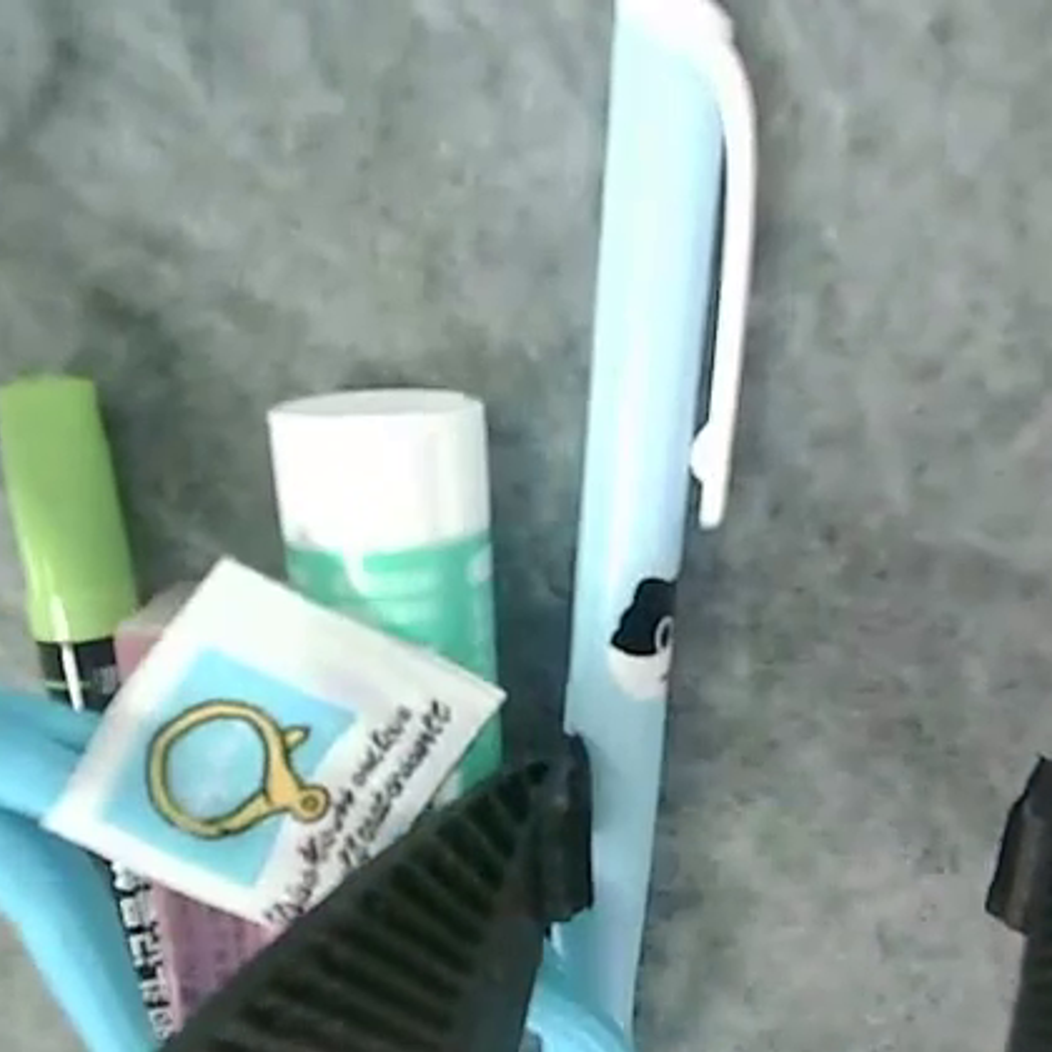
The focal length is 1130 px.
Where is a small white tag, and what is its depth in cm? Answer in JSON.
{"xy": [281, 737], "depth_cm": 10.6}
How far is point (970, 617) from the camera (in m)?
0.13
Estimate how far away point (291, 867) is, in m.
0.11
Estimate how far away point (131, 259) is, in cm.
11.1
